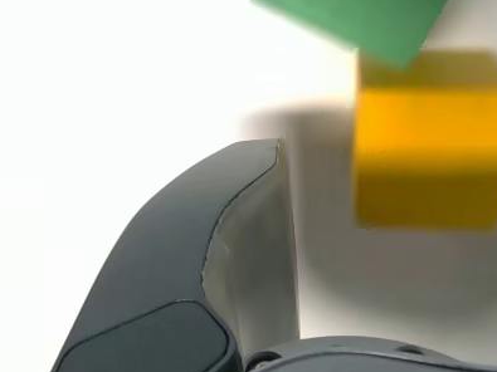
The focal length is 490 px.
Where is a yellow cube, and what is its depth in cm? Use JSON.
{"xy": [439, 156], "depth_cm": 12.4}
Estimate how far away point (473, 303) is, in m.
0.200
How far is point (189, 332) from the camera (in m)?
0.070
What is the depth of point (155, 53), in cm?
16.1
